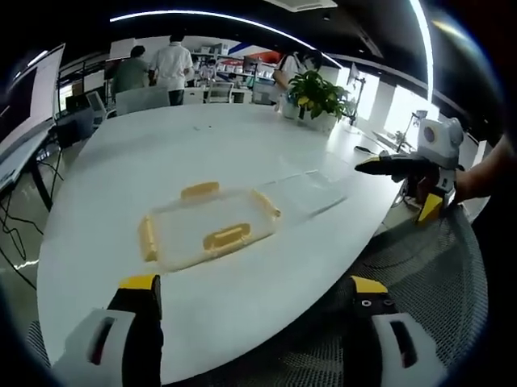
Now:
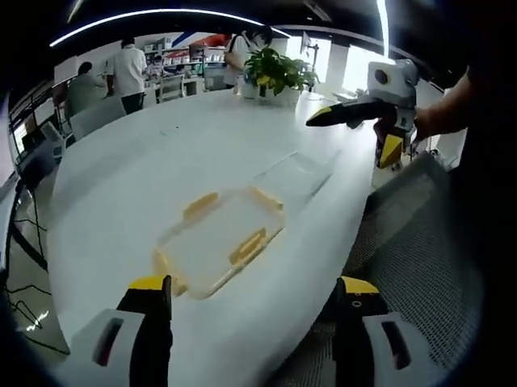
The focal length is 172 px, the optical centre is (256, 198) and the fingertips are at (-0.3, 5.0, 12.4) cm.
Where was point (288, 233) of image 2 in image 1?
[278, 239]
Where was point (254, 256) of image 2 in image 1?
[233, 250]
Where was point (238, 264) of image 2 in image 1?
[212, 250]
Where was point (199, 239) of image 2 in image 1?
[188, 219]
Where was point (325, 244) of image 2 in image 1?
[313, 262]
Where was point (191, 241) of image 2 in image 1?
[180, 219]
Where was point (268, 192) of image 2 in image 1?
[271, 198]
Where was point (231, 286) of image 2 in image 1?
[198, 270]
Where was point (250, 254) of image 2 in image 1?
[228, 245]
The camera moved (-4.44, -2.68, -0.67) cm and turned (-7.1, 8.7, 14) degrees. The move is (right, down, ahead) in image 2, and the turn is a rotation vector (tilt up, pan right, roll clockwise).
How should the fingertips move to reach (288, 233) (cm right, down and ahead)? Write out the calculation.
Match in image 1: (278, 239)
Lens distortion: small
Corrected for the turn = (278, 239) rotated by (7.1, -8.7, -14) degrees = (258, 214)
Disparity in x = 258 - 288 = -30 px
Pixels from centre = 258 - 256 = 2 px
Depth = (focal length · move right - pixels from centre · move ahead) / disparity = (172 · (-4.44) - 2 · (-0.67)) / (-30) = (-763.68 - (-1.34)) / (-30) = -762.34 / (-30) = 25.4 cm
Right of the camera ≈ 4.9 cm
Down from the camera ≈ 5.2 cm
Offset = (right, down, depth) - fingertips = (4.9, 5.2, 25.4) - (-0.3, 5.0, 12.4) = (5.2, 0.2, 13.0) cm
If I closed now, would that point be between the fingertips? no
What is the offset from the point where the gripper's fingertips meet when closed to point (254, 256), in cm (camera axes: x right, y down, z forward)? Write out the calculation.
Match in image 1: (233, 250)
Lens distortion: small
Corrected for the turn = (233, 250) rotated by (7.1, -8.7, -14) degrees = (218, 236)
Disparity in x = 218 - 254 = -36 px
Pixels from centre = 218 - 256 = -38 px
Depth = (focal length · move right - pixels from centre · move ahead) / disparity = (172 · (-4.44) - (-38) · (-0.67)) / (-36) = (-763.68 - 25.46) / (-36) = -789.14 / (-36) = 21.9 cm
Right of the camera ≈ -0.2 cm
Down from the camera ≈ 7.7 cm
Offset = (right, down, depth) - fingertips = (-0.2, 7.7, 21.9) - (-0.3, 5.0, 12.4) = (0.1, 2.7, 9.5) cm
If I closed now, would that point be between the fingertips? no
